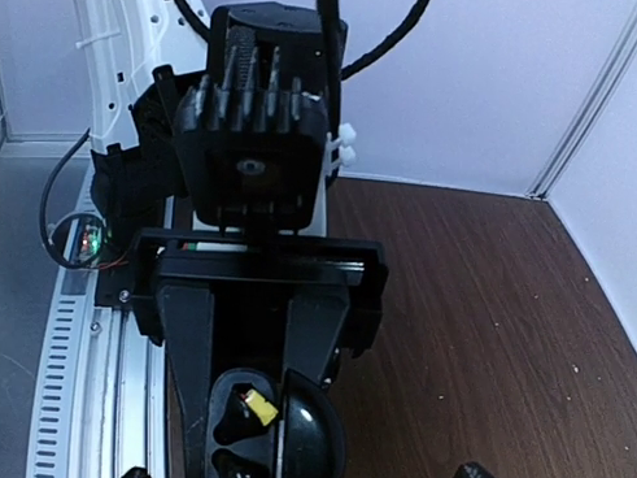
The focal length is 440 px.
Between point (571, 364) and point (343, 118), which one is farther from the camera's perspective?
point (343, 118)

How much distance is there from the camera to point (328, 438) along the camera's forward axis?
0.105 metres

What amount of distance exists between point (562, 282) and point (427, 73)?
0.400 meters

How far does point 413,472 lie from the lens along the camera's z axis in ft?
1.260

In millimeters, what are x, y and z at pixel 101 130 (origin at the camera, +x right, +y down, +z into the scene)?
(-190, -98, 350)

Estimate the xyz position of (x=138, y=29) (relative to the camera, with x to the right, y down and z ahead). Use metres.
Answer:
(-0.114, -0.136, 0.244)

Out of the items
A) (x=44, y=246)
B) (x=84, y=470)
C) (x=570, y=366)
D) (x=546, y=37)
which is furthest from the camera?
(x=546, y=37)

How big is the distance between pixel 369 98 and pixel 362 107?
0.060 feet

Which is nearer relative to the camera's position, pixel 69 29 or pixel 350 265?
pixel 350 265

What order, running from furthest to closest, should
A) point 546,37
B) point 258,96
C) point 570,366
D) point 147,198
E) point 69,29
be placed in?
point 546,37 > point 570,366 > point 69,29 > point 147,198 > point 258,96

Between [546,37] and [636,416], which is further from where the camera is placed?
[546,37]

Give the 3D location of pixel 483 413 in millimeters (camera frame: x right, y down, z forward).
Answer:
(188, 195, 448)

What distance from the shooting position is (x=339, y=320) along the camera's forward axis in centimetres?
14.4

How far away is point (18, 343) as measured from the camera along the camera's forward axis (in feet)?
1.187

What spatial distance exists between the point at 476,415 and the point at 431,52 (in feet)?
1.655

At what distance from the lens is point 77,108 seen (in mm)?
567

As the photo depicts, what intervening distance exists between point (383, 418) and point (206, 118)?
0.397m

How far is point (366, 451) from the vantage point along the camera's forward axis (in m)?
0.390

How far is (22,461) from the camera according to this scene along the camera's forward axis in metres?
0.289

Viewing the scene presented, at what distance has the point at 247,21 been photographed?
172 millimetres

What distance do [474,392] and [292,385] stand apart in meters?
0.420

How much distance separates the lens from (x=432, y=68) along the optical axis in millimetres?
634

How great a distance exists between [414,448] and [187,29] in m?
0.417
